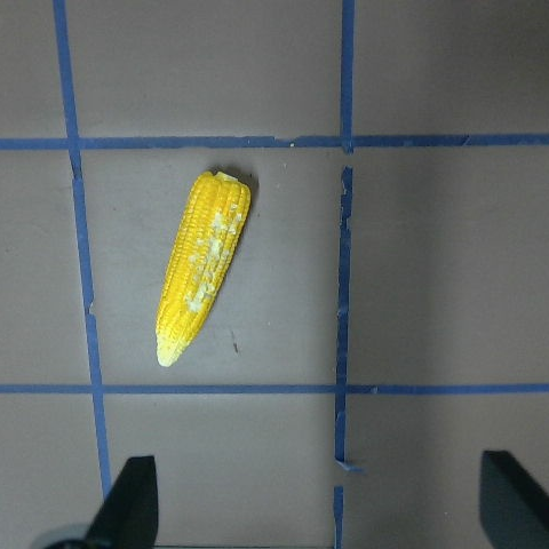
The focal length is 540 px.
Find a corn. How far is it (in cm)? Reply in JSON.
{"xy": [217, 206], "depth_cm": 44.6}
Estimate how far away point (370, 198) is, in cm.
47.7
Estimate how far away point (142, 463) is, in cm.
14.0
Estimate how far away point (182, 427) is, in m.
0.55
